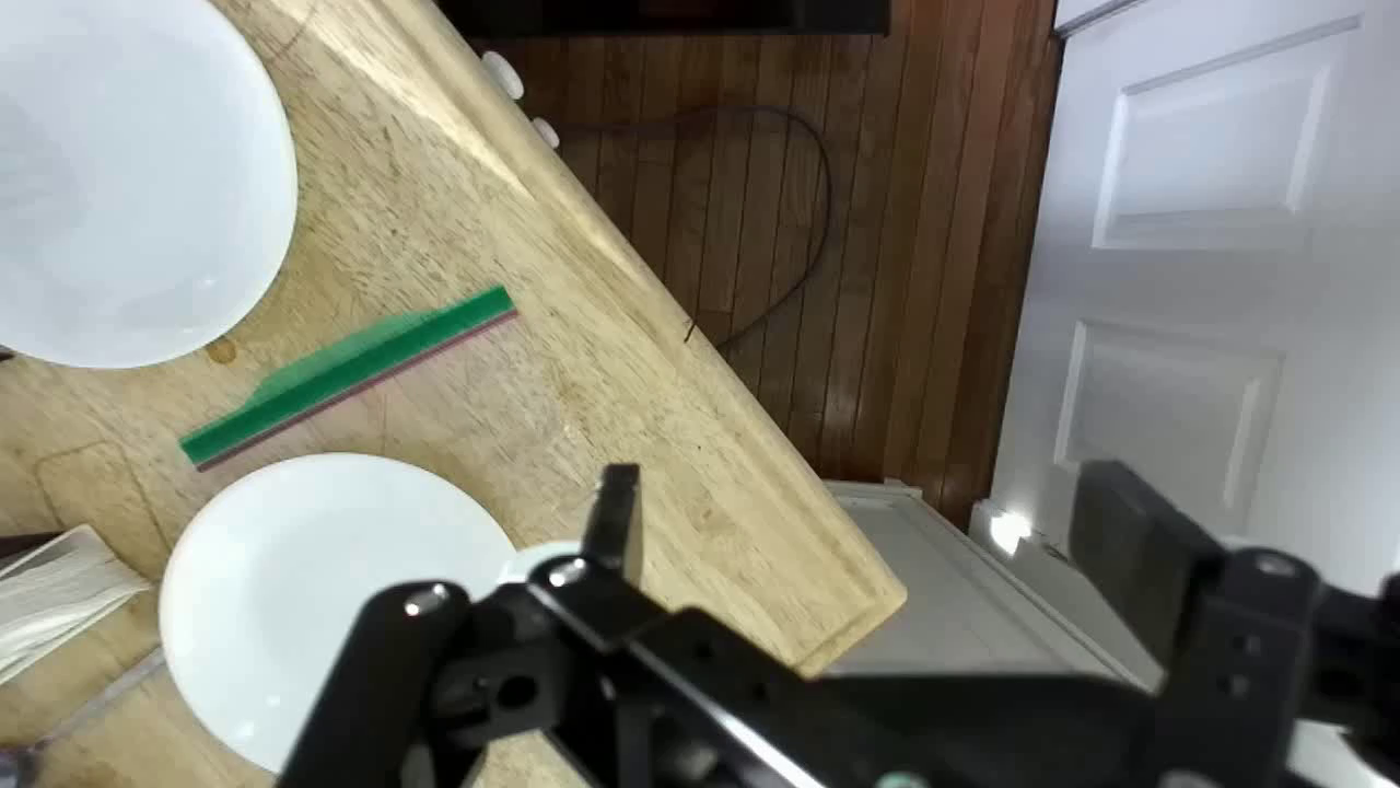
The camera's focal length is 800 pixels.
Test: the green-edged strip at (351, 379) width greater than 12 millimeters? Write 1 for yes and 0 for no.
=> 1
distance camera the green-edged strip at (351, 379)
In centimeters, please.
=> Depth: 38.4 centimeters.
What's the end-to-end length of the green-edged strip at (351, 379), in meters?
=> Probably 0.171 meters.
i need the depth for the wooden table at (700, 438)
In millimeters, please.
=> Its depth is about 406 millimeters.
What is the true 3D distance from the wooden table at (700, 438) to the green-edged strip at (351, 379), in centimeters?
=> That's roughly 17.1 centimeters.
